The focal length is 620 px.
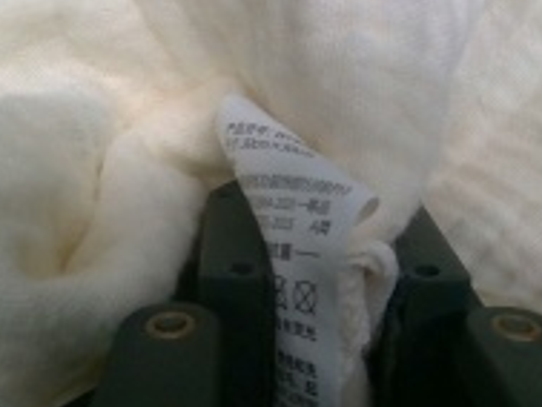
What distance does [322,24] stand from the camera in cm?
9.3

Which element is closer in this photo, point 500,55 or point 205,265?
point 205,265

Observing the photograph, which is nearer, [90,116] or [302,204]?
[302,204]

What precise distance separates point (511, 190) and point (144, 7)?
6.8 centimetres

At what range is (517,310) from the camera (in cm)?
8.0

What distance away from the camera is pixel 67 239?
0.101 metres

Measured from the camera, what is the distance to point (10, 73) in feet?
0.341

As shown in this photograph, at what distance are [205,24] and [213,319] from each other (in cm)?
5.0

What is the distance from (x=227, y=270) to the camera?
8.2 centimetres

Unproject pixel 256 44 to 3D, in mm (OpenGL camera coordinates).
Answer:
(-2, 24, -98)

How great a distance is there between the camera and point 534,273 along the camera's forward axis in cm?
10.3

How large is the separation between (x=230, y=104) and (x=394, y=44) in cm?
2.6

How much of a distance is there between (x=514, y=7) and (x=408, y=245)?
4.5cm

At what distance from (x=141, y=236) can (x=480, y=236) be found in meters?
0.056

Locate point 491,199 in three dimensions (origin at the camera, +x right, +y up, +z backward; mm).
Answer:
(38, 1, -107)

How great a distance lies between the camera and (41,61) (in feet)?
0.344

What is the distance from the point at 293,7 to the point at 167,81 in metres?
0.026

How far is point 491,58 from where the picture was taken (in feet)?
0.345

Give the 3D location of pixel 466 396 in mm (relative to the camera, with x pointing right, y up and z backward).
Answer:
(25, -24, -77)

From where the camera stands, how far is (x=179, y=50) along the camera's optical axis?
10.5 cm

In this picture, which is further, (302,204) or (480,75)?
(480,75)
